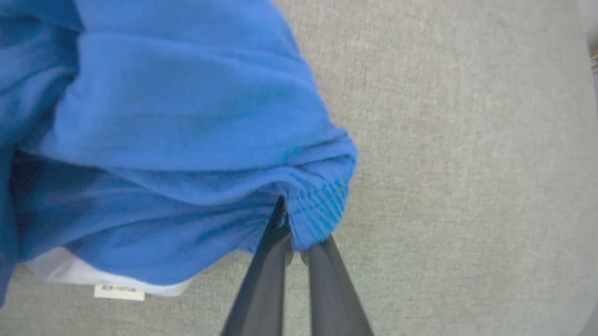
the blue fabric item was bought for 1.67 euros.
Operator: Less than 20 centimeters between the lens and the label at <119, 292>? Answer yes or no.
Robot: Yes
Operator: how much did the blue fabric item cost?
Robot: it cost 1.67 euros.
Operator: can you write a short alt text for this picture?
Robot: a gripper's dark fingers meet the edge of a crumpled blue cloth on a greyish-beige surface.
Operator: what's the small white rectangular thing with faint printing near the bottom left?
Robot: a label or tag
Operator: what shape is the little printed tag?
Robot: it's a thin rectangle, wider than it is tall.
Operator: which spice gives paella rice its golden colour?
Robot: saffron
